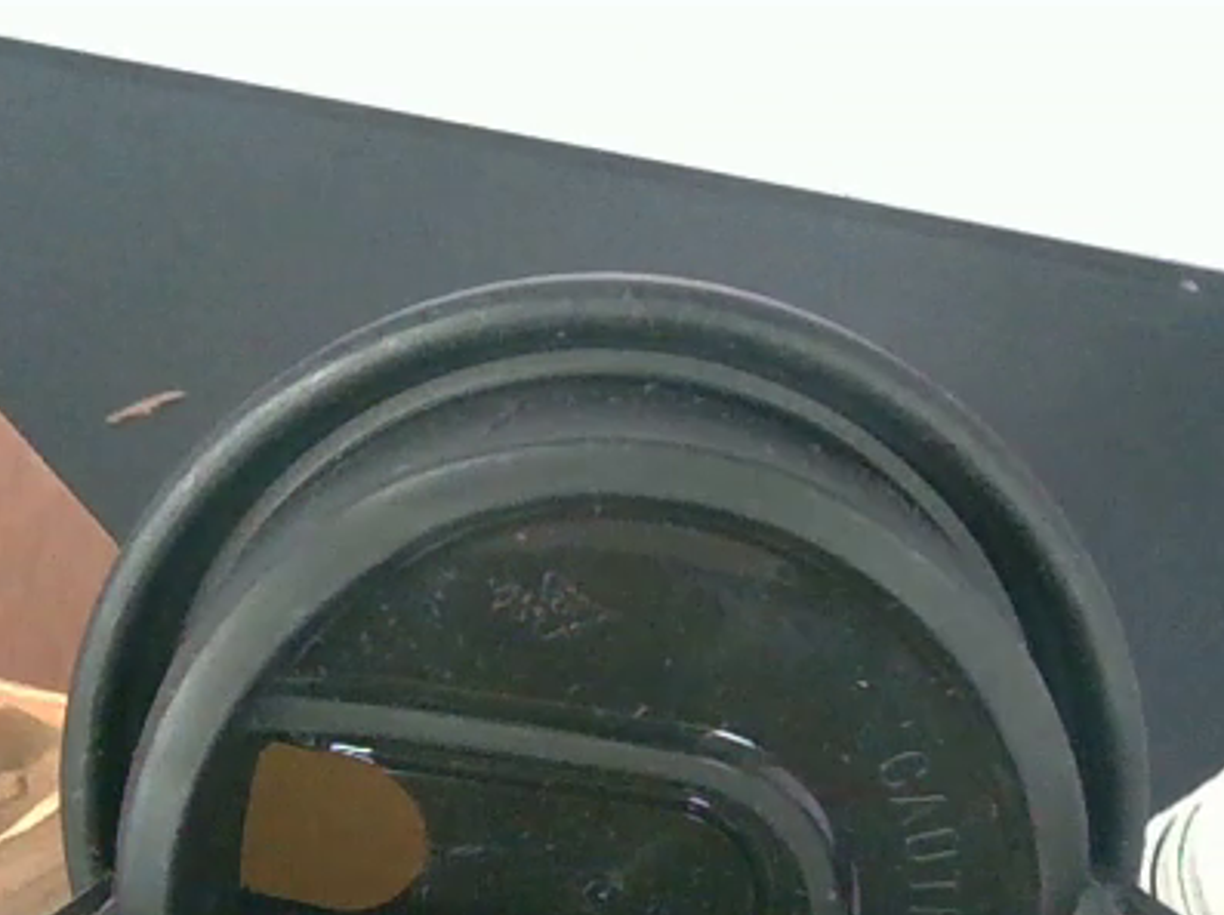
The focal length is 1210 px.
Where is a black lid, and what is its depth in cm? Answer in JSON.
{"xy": [602, 827], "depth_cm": 8.8}
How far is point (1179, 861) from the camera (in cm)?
36.8
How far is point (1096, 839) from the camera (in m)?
0.095
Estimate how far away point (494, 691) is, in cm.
8.6
